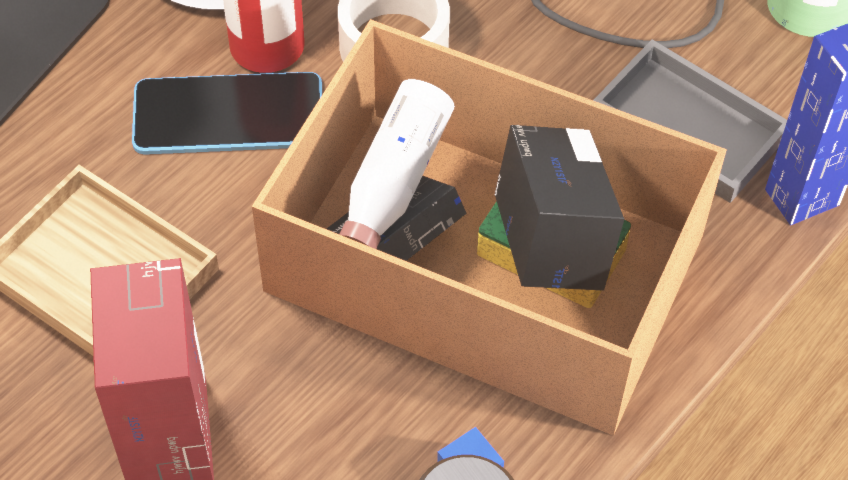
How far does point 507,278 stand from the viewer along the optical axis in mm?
1322

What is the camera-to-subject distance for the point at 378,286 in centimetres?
122.7

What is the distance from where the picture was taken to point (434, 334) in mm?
1248

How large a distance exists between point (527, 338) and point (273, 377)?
211mm

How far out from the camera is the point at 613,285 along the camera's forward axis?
1.32m

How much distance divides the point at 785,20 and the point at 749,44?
38mm

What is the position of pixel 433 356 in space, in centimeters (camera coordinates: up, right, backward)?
(-9.0, 0.7, -127.6)

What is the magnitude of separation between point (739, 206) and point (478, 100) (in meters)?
0.24

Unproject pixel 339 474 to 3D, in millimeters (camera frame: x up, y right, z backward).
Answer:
(-175, -63, -1229)

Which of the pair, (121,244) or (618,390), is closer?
(618,390)

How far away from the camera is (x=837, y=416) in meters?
2.18

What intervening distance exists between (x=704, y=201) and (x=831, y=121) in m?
0.11

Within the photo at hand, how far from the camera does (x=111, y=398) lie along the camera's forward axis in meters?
1.09

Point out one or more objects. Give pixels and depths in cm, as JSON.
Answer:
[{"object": "phone", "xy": [222, 112], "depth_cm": 140.4}]

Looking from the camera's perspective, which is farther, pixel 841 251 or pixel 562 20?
pixel 841 251

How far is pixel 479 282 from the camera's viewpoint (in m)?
1.32

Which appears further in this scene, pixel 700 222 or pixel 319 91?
pixel 319 91

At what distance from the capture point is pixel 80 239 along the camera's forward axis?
52.66 inches
